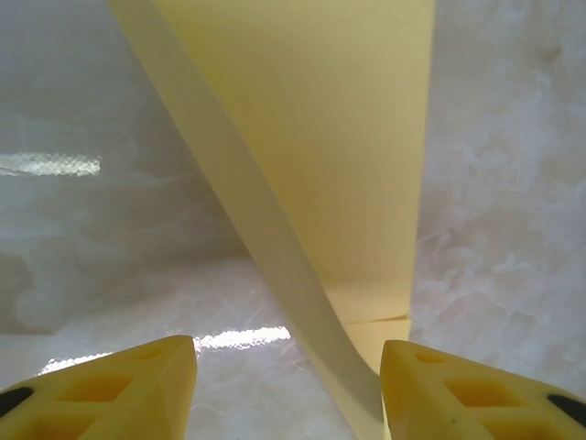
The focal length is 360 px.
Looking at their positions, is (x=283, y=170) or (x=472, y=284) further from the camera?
(x=472, y=284)

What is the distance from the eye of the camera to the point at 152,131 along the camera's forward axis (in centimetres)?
10.1

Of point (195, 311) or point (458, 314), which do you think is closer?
point (195, 311)

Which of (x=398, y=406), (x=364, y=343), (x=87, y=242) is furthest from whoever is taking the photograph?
(x=364, y=343)

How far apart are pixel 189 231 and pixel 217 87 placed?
0.142 ft

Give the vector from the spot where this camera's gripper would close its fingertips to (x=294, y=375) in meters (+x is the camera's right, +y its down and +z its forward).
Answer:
(0.002, 0.023, 0.041)

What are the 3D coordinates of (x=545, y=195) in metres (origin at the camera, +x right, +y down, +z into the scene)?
(0.117, -0.012, 0.161)

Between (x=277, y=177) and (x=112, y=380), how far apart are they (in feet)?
0.232

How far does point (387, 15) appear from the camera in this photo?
11.6 centimetres

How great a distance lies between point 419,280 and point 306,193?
6.4 centimetres

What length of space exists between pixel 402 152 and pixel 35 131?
11.2 centimetres

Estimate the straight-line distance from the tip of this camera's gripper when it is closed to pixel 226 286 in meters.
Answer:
0.035

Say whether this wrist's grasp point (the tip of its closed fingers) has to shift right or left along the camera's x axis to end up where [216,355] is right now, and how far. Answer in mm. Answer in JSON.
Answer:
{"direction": "left", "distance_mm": 25}

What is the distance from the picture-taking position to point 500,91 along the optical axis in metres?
0.139

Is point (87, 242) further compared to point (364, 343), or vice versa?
point (364, 343)

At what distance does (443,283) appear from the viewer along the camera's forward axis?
5.94 inches

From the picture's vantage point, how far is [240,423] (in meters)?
0.132

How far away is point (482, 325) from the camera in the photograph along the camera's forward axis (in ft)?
0.542

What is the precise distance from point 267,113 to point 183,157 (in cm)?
2.8

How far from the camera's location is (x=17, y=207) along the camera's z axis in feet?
0.307

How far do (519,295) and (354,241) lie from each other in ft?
0.325

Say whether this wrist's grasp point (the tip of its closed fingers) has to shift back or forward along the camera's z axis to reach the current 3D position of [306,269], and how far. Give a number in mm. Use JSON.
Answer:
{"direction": "forward", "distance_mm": 32}

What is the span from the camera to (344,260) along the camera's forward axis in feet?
0.426

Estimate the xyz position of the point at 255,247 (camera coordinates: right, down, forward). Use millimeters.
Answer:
(-10, 8, 118)

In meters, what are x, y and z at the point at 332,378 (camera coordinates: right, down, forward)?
(0.018, 0.061, 0.141)

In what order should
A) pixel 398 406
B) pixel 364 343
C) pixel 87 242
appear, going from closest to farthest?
pixel 398 406 < pixel 87 242 < pixel 364 343

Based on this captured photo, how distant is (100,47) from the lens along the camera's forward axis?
0.092m
